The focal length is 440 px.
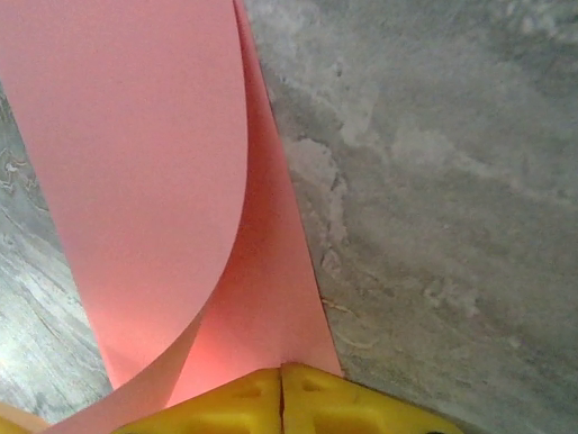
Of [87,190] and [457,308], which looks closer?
[457,308]

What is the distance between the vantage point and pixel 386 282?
0.224 feet

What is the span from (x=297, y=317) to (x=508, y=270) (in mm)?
40

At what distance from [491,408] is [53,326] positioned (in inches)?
7.86

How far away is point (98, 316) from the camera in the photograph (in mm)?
151

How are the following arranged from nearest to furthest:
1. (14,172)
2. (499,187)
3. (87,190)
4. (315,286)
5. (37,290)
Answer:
(499,187) < (315,286) < (87,190) < (14,172) < (37,290)

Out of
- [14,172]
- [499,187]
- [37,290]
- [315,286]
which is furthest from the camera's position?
[37,290]

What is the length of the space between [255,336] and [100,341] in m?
0.092

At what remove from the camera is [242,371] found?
0.102m

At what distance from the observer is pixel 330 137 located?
66 millimetres

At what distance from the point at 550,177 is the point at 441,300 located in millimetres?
23

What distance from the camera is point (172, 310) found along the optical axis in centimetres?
11.2

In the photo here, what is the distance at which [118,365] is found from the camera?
15.3cm

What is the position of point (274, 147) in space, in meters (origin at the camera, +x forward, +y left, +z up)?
(0.073, 0.002, 0.011)

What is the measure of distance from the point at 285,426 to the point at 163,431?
1.8cm

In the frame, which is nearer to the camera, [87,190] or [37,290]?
[87,190]

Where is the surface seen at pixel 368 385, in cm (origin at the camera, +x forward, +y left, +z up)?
(7.9, -1.4, -3.0)

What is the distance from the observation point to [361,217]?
67mm

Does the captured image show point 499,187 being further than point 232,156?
No

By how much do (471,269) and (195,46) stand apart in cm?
5.7

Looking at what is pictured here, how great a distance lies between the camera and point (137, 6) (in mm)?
81

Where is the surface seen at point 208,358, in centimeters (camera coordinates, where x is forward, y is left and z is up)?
(11.0, 2.0, -3.6)

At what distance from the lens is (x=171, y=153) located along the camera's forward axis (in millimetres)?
90
